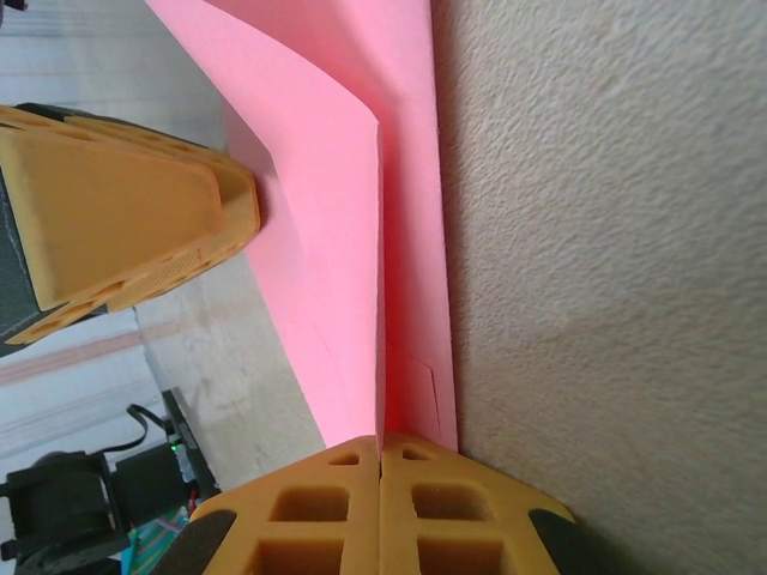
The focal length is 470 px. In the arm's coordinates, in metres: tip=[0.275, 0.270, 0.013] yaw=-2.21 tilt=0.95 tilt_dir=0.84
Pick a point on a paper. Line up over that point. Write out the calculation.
Paper: at (302, 68)
Spot straight below the gripper: (405, 443)
Error right in the image ≈ -0.022 m
Error up in the image ≈ 0.070 m
Image right, in the arm's axes = (cos(yaw), sin(yaw)) = (cos(-2.21), sin(-2.21)) = (-0.597, -0.803)
Image up, in the arm's axes = (-sin(yaw), cos(yaw)) = (0.803, -0.597)
Move = error right · image right + error up · image up = -0.022 · (-0.597, -0.803) + 0.070 · (0.803, -0.597) = (0.069, -0.024) m
New position = tip + move = (0.275, 0.270) + (0.069, -0.024) = (0.344, 0.246) m
Length of the move = √(0.069² + (-0.024)²) = 0.073 m
Already lined up (within 0.02 m)? 0.073 ≥ 0.02, so no
